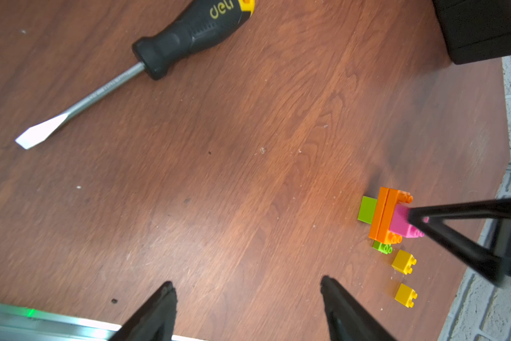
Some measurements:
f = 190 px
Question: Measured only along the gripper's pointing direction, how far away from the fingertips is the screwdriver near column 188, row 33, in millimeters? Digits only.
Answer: 81

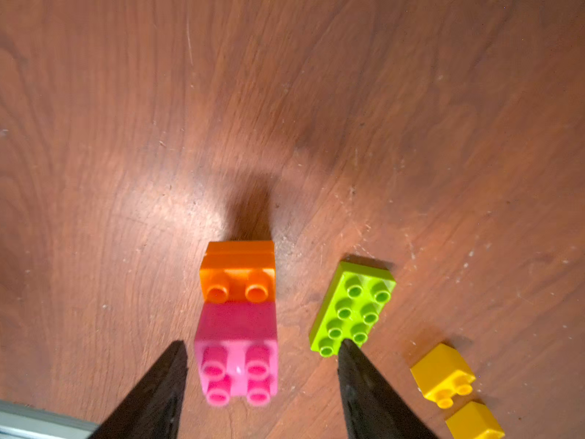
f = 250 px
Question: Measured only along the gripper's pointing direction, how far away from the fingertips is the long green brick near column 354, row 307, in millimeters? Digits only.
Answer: 46

